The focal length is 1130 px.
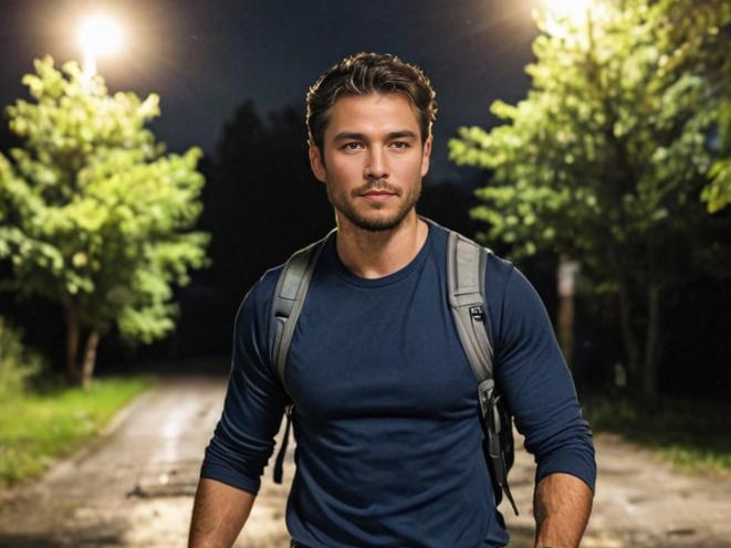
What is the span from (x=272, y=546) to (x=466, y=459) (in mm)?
6843

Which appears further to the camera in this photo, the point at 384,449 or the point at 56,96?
the point at 56,96

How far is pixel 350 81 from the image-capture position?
3006mm

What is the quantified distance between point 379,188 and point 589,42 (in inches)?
781

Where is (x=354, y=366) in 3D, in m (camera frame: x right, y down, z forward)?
(-0.03, 0.23, 2.82)

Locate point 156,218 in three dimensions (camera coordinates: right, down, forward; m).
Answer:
(-5.92, -1.58, 31.85)

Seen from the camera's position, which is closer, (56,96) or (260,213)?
(56,96)

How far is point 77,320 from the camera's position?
32.1 m

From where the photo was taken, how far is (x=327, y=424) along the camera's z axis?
286 centimetres

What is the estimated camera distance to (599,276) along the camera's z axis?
2584 cm

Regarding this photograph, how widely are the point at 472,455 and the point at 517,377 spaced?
23 centimetres

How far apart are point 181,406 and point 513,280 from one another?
24187 mm

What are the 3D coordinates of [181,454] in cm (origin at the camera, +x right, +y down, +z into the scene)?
(-269, 265, 1643)

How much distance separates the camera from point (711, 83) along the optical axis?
19.0 metres

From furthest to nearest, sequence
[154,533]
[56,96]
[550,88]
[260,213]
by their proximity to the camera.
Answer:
[260,213], [56,96], [550,88], [154,533]

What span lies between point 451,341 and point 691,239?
2035 cm

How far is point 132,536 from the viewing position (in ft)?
32.3

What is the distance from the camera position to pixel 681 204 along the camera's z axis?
71.5 feet

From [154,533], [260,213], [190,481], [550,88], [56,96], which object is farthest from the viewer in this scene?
[260,213]

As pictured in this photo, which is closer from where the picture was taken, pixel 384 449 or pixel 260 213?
pixel 384 449

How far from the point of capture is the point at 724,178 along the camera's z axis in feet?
39.1

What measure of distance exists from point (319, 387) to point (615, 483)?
37.1ft

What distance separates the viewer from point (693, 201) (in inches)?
875
